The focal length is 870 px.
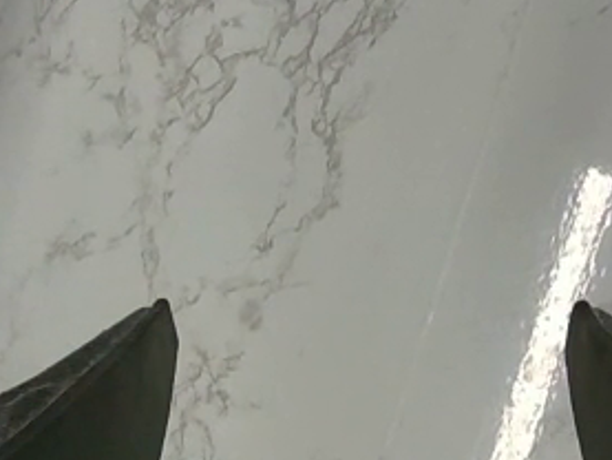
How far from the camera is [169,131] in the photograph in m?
0.40

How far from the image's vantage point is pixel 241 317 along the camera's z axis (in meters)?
0.37

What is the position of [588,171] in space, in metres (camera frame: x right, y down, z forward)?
(0.095, -0.020, 0.282)

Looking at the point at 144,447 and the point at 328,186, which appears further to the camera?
the point at 328,186

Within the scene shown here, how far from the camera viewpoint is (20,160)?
47.0cm

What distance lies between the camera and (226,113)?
38.2 cm

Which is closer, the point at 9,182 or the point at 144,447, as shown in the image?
the point at 144,447

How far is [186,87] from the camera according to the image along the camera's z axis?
39.7cm

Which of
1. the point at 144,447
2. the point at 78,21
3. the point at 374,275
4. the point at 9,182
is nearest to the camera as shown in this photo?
the point at 144,447

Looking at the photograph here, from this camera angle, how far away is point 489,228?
0.30 m

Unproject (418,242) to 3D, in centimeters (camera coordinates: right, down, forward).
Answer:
(4.2, 0.4, 32.2)

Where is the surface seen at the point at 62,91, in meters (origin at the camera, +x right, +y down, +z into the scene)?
(-0.123, -0.071, 0.451)

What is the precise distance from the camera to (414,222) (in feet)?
1.06

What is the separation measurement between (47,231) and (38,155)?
4.0cm

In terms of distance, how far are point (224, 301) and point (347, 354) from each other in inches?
2.68

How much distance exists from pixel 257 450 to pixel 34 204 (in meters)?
0.19

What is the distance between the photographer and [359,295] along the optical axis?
0.34 metres

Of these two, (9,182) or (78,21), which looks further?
(9,182)

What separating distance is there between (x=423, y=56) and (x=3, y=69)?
263mm

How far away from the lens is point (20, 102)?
0.47 metres

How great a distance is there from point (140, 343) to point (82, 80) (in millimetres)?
333

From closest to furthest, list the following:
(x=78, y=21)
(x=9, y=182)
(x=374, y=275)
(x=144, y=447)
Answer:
(x=144, y=447)
(x=374, y=275)
(x=78, y=21)
(x=9, y=182)

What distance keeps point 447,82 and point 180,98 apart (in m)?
0.14
